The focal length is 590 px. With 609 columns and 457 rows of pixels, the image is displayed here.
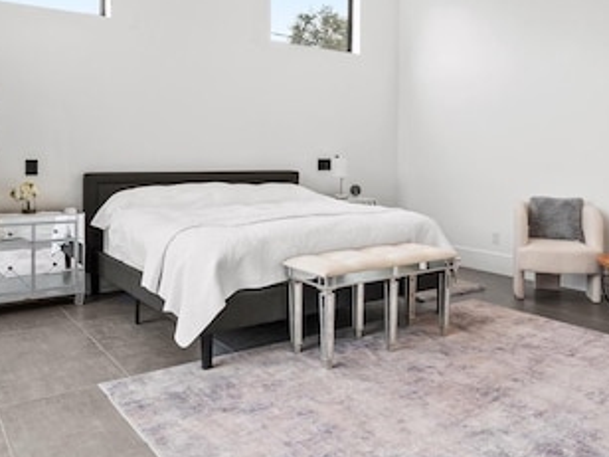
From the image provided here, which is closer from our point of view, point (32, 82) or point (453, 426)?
point (453, 426)

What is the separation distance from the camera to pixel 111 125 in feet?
16.6

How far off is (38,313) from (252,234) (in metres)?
2.04

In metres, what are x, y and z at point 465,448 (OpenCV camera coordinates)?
(0.65, 0.86, 2.46)

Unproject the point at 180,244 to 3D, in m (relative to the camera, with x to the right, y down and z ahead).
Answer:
(-0.71, 0.07, 3.47)

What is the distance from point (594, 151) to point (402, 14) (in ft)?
9.65

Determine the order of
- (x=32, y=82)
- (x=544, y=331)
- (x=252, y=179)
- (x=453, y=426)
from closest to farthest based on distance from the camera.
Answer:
1. (x=453, y=426)
2. (x=544, y=331)
3. (x=32, y=82)
4. (x=252, y=179)

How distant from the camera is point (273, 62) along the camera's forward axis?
591 centimetres

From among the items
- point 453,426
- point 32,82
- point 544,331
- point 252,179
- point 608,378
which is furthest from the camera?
point 252,179

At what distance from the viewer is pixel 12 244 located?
4379mm

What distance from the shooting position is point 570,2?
16.2ft

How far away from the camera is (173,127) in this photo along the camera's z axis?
17.7 feet

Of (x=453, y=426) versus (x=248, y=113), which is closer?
(x=453, y=426)

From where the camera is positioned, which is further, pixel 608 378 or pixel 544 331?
pixel 544 331

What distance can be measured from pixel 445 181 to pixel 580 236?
172 cm

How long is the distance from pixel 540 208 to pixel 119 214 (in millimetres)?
3547

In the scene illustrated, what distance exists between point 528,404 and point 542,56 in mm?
3623

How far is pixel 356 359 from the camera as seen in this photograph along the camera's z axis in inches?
137

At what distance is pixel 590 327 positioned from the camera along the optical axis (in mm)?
4051

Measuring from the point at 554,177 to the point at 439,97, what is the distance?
65.1 inches

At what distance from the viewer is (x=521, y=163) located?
5.55 metres

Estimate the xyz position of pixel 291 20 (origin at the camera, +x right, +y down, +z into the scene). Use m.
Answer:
(-0.13, -2.25, 6.08)

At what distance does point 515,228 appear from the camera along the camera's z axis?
197 inches
